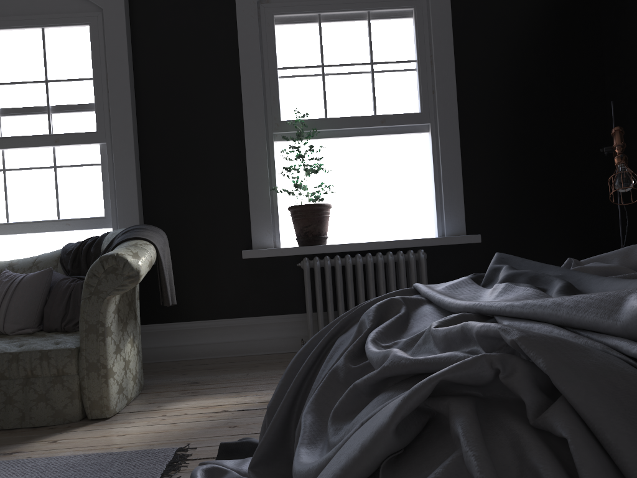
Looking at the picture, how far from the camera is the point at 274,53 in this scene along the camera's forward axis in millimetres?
4721

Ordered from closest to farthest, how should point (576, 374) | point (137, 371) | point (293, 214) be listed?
point (576, 374), point (137, 371), point (293, 214)

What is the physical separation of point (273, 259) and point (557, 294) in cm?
348

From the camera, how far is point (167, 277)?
11.8ft

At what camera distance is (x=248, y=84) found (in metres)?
4.68

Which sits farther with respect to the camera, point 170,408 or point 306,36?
point 306,36

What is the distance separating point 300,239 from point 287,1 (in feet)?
6.76

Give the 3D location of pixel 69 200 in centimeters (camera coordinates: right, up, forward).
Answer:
(-213, 43, 473)

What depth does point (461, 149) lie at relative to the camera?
16.1 ft

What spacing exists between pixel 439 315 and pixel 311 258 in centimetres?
315

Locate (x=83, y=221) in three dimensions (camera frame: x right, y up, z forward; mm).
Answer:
(-2005, 246, 4710)

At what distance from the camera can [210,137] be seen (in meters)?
4.81

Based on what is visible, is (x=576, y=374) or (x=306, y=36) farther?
(x=306, y=36)

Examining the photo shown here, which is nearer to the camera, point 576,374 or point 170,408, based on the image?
point 576,374

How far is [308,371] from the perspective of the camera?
6.84ft

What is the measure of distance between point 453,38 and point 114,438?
4.17 m

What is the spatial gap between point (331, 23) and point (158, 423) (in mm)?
3538

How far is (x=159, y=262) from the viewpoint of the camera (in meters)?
3.47

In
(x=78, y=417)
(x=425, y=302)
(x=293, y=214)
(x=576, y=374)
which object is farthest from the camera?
(x=293, y=214)

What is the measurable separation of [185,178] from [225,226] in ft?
1.80

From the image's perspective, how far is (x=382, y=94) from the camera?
15.7 feet

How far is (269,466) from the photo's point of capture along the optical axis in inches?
79.1

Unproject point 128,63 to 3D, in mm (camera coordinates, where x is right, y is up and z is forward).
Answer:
(-1600, 1567, 4644)
